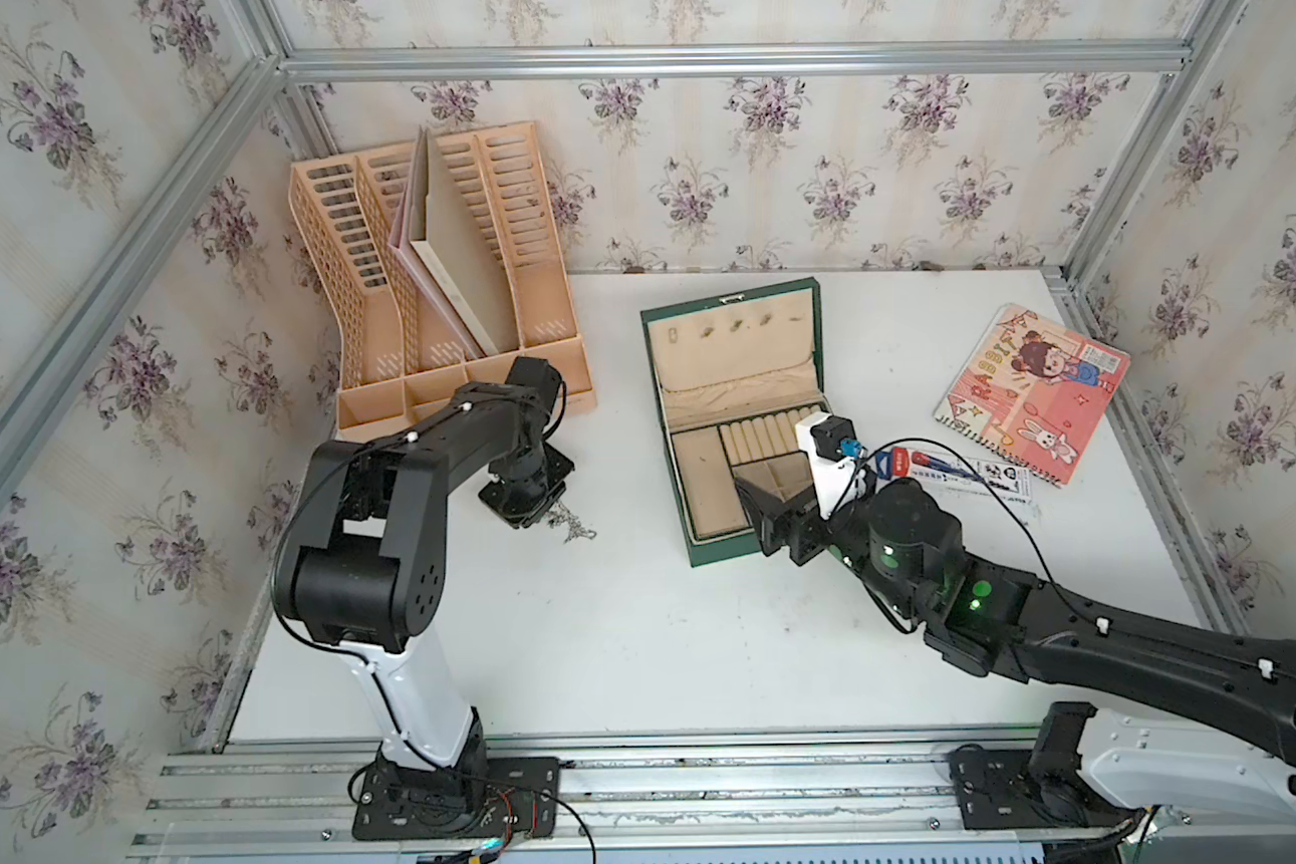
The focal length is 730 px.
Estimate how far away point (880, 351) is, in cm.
113.2
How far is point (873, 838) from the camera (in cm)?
72.6
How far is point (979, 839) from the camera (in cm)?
72.9
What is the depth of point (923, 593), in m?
0.580
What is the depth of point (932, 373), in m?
1.102
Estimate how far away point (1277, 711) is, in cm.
44.0
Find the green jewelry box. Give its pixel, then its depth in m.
(735, 369), 0.903 m
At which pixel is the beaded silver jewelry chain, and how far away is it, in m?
(560, 514), 0.951 m
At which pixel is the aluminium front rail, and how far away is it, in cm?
(855, 799), 76.1 cm
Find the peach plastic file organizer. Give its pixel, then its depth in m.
(417, 355), 1.097 m
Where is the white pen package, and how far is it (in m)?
(1007, 483), 0.969 m
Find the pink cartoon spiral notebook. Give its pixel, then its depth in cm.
(1032, 390), 107.6 cm
